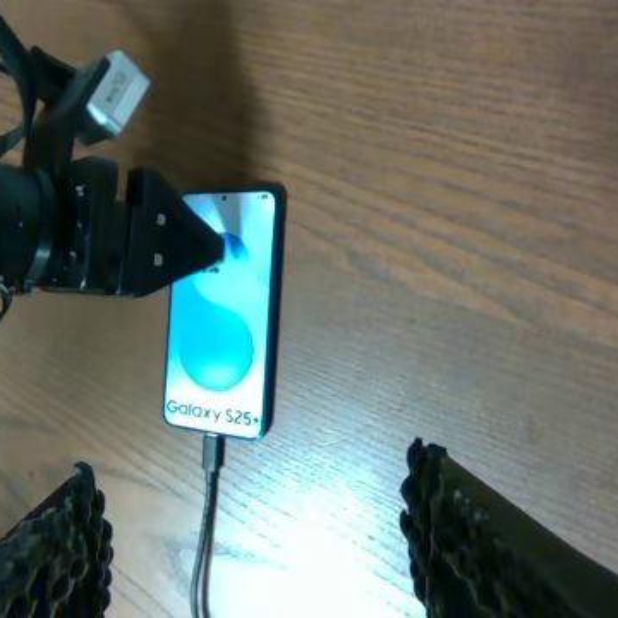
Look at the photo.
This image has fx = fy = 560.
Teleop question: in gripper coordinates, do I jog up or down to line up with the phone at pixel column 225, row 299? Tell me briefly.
Move down.
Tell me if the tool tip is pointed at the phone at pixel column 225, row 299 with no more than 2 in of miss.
no
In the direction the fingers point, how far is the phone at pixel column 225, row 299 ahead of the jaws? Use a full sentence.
Along the tool axis, the phone at pixel column 225, row 299 sits beyond the tool tip by 10.1 in.
